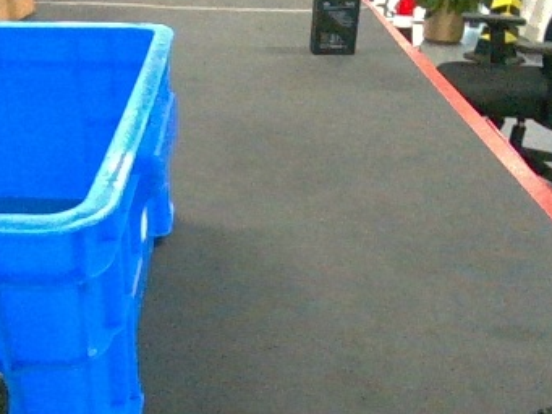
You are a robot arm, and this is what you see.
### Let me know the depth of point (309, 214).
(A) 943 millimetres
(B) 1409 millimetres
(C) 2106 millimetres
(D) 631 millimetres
D

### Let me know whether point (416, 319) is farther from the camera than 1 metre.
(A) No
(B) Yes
A

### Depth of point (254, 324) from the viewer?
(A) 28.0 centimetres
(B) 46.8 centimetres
B

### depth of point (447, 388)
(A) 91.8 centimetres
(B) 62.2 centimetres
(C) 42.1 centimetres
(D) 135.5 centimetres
C

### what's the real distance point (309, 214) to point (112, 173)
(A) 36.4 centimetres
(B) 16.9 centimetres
A

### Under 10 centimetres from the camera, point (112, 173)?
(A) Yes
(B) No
B

